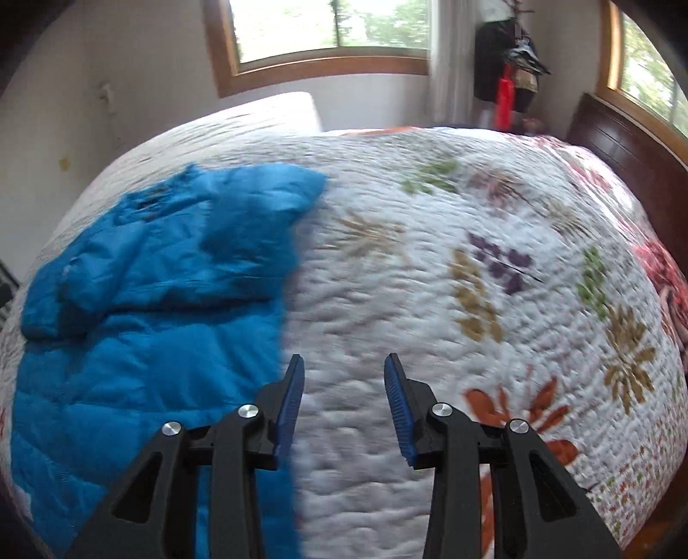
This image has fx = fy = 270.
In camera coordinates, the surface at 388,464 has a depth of 4.9 inches.
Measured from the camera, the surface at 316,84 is 51.5 inches away.
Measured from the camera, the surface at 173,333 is 6.3 inches away.
